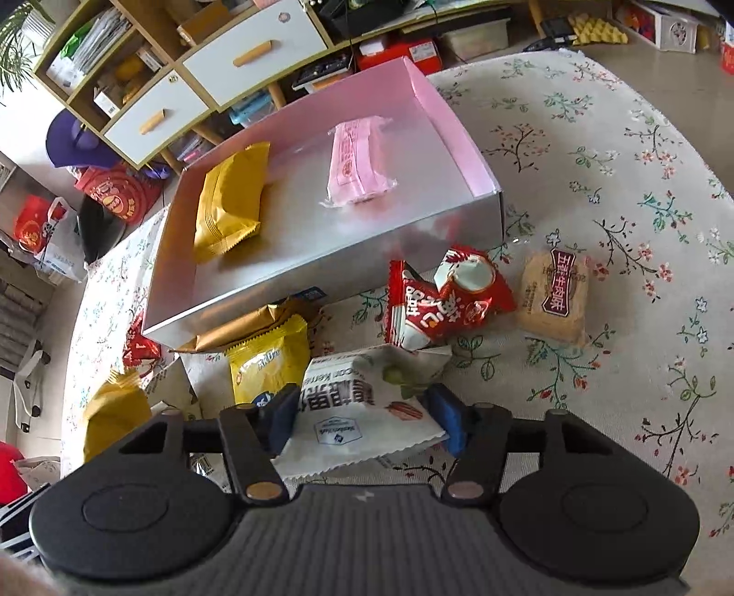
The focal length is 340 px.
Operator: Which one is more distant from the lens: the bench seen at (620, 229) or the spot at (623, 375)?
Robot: The bench seen at (620, 229) is the more distant one.
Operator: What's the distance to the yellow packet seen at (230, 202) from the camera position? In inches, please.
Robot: Somewhere near 9.7 inches.
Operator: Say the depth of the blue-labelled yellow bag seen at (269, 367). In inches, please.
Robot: 7.3 inches from the camera.
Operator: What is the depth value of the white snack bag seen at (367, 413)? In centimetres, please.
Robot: Maybe 11.7 centimetres.
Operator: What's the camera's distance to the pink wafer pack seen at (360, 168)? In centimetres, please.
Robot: The pink wafer pack seen at (360, 168) sits about 21.5 centimetres away.
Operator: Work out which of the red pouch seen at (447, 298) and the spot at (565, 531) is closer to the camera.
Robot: The spot at (565, 531), it seems.
